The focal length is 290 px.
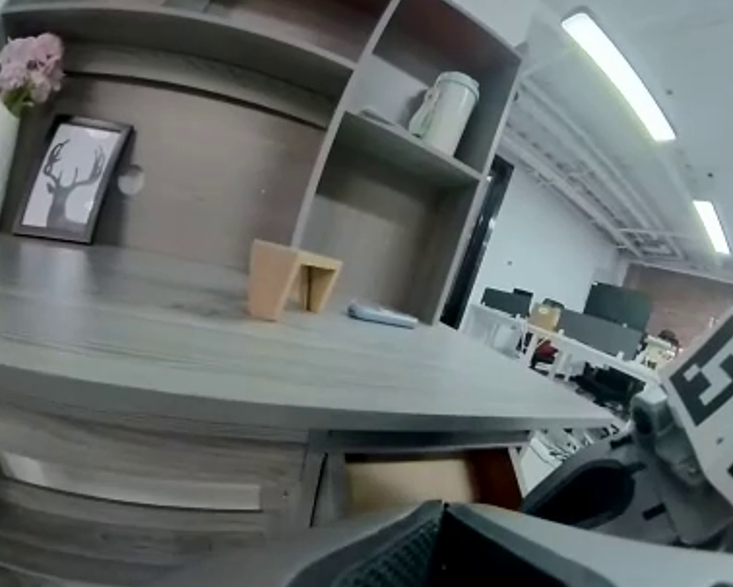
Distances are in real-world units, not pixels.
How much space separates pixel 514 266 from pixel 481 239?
2.047 ft

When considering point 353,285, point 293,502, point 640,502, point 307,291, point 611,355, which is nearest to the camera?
point 640,502

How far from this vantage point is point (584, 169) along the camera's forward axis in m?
2.934

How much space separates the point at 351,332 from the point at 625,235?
5235 mm

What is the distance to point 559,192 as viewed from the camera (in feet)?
11.512

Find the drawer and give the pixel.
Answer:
[412,481]

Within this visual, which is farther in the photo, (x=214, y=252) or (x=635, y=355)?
(x=635, y=355)

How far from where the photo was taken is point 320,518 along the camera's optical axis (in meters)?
0.168

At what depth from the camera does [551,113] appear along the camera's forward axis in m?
2.318

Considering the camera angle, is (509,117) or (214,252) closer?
(214,252)

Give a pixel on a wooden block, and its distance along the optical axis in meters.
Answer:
(289, 278), 0.241 meters

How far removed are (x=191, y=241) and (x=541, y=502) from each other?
1.963ft

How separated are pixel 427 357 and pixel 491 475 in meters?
0.147

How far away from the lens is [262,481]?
16.9cm

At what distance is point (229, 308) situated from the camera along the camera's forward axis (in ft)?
0.822

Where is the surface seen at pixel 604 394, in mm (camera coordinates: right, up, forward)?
(2198, -868, 2034)

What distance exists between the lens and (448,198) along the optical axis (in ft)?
1.825

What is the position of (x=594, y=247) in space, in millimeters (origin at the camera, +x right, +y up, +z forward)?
(3540, 927, 3850)

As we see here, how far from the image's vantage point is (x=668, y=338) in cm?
233.4
